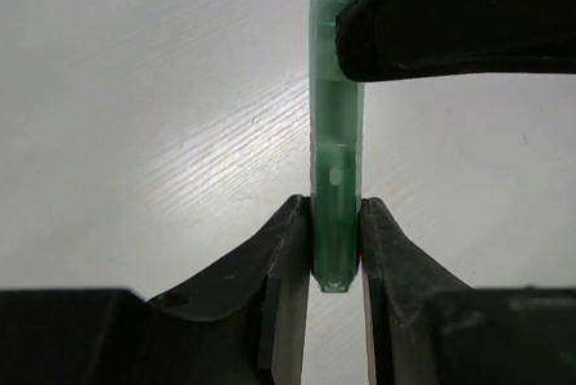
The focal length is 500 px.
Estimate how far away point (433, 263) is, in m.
0.091
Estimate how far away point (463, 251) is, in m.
0.351
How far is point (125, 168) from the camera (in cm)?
31.9
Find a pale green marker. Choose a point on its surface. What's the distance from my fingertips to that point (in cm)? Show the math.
Where the fingertips would meet: pixel (336, 205), depth ≈ 14.9 cm
Pale green marker: pixel (336, 98), depth ≈ 12.0 cm
Ahead = object depth − fingertip depth = 12.0 − 14.9 = -2.9 cm
Right of the fingertips ≈ 0.1 cm
Down from the fingertips ≈ -2.8 cm
Straight-line distance = √(ahead² + right² + down²) = √((-2.9)² + 0.1² + (-2.8)²) = 4.0 cm
